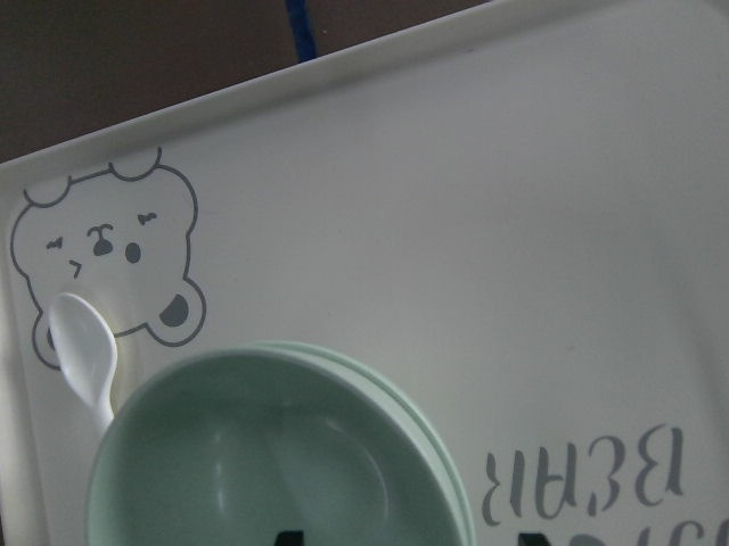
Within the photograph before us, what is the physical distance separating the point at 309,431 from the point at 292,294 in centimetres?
6.3

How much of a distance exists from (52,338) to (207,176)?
11.2cm

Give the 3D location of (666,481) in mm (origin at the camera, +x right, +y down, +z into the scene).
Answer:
(117, 82, 204)

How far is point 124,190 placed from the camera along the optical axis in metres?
0.266

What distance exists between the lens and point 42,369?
0.895ft

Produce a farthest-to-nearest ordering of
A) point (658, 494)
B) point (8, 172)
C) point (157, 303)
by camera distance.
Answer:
point (8, 172)
point (157, 303)
point (658, 494)

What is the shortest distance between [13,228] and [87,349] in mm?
84

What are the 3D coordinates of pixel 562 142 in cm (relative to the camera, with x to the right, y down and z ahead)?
(8.2, -5.4, 21.9)

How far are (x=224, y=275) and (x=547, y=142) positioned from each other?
157 millimetres

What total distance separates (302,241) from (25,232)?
0.156 m

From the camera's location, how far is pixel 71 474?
26.5 centimetres

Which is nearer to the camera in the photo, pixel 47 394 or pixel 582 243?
pixel 582 243

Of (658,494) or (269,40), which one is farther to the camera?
(269,40)

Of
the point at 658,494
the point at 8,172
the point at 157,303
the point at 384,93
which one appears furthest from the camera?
the point at 8,172

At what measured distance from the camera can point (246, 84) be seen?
249 mm

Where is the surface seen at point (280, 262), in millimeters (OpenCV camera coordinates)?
(-40, -4, 245)

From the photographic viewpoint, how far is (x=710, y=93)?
0.207 meters

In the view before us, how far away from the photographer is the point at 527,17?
0.224 metres

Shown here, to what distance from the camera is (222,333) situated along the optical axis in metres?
0.250

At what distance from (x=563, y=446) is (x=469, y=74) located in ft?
0.530

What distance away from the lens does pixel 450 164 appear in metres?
0.229

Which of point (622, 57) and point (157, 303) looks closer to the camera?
point (622, 57)

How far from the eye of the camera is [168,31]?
267 mm
